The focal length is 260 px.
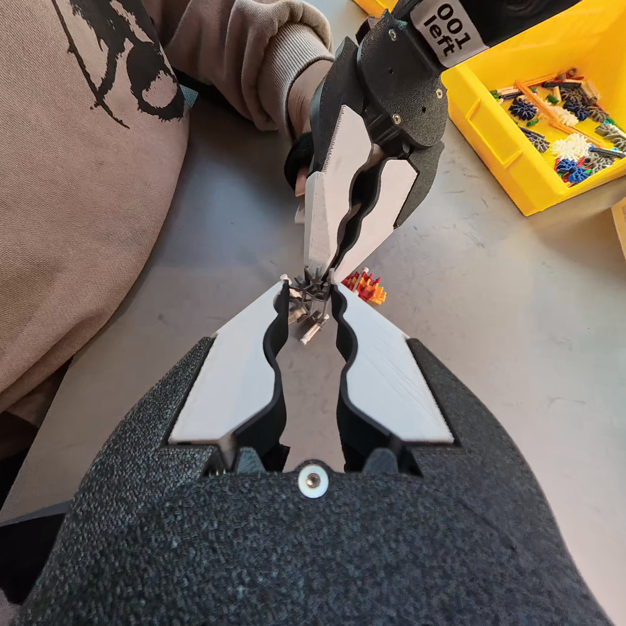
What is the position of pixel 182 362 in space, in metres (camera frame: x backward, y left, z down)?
(-0.086, 0.043, 0.016)

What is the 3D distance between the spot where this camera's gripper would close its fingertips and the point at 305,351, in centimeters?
8.6

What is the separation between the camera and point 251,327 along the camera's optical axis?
0.329 ft

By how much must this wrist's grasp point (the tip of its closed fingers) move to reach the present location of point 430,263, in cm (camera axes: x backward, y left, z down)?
(-12.0, -12.2, -3.7)

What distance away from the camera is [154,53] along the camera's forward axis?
0.212 metres

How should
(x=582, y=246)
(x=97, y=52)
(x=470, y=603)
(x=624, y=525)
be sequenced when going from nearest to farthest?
(x=470, y=603)
(x=97, y=52)
(x=624, y=525)
(x=582, y=246)

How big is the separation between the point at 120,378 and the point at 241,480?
7.66 inches

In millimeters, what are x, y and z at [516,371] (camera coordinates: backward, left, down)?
(-249, -193, 55)

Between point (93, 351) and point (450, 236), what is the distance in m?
0.347

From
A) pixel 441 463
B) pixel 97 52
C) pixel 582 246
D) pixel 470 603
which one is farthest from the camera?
pixel 582 246

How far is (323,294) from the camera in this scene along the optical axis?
154 mm

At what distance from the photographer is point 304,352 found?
0.224 metres

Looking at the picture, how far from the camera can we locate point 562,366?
25.8cm

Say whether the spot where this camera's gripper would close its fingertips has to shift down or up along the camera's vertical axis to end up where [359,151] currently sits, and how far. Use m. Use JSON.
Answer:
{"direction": "up", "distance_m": 0.077}

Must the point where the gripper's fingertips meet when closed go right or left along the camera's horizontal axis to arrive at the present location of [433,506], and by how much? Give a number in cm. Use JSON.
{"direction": "right", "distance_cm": 2.2}

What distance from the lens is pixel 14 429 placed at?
19.0 cm

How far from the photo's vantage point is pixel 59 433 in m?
0.180

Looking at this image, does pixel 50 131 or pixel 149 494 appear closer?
pixel 149 494

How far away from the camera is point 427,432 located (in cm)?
6.5

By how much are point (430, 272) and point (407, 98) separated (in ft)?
0.511

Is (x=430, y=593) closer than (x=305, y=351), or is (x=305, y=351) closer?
(x=430, y=593)

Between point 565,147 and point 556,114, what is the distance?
0.054 m

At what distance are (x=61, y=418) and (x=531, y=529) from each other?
256 millimetres

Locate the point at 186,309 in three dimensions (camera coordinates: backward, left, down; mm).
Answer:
(-219, 106, -3)

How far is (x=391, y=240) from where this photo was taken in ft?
0.896

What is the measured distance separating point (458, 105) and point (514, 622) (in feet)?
1.404

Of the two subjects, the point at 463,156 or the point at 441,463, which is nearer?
the point at 441,463
